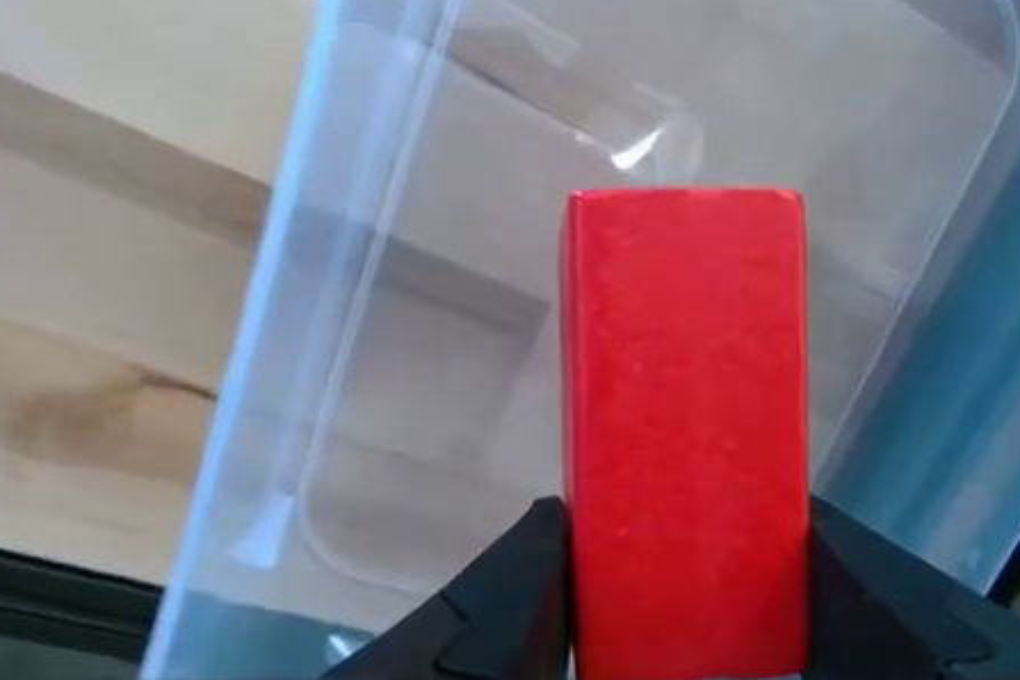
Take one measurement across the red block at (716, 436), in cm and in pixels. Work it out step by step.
Physical span: about 3.0 cm
Edges: (567, 436), (806, 436)
Span in pixels = 806 - 567 = 239 px
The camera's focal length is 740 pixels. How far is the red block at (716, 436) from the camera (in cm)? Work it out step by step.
Depth = focal length * physical span / span in pixels = 740 * 3.0 / 239 = 9.3 cm
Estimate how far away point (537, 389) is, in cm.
16.6
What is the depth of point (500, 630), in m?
0.07
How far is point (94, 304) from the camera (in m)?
0.14
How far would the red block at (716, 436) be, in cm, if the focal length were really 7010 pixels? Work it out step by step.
Depth = focal length * physical span / span in pixels = 7010 * 3.0 / 239 = 88.0 cm
